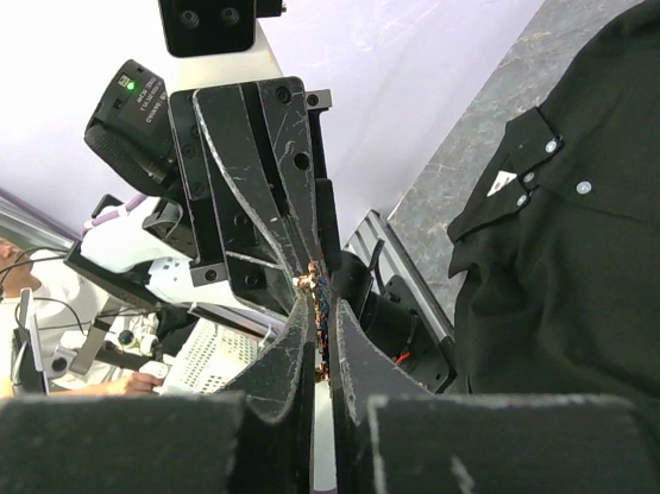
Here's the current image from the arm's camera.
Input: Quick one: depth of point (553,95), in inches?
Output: 18.9 inches, roughly.
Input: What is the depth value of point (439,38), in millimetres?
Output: I'd say 682 millimetres.
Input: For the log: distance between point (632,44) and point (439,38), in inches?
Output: I'd say 12.3 inches.
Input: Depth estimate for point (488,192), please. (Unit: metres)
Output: Roughly 0.518 metres.
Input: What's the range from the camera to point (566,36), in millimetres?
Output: 540 millimetres or so.
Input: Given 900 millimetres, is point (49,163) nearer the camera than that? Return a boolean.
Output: True
